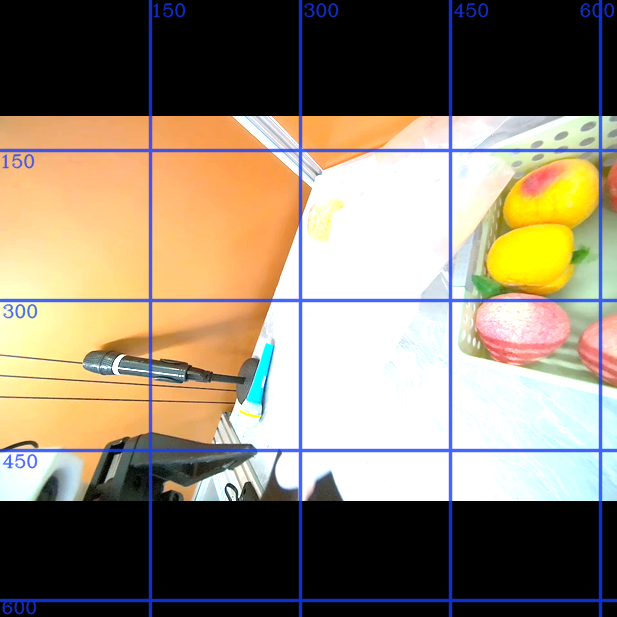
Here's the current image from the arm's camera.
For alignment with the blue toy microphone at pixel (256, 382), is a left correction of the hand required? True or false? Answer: true
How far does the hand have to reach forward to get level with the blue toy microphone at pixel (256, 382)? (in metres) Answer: Measured along the approach axis, the fingertips are short of the blue toy microphone at pixel (256, 382) by 0.316 m.
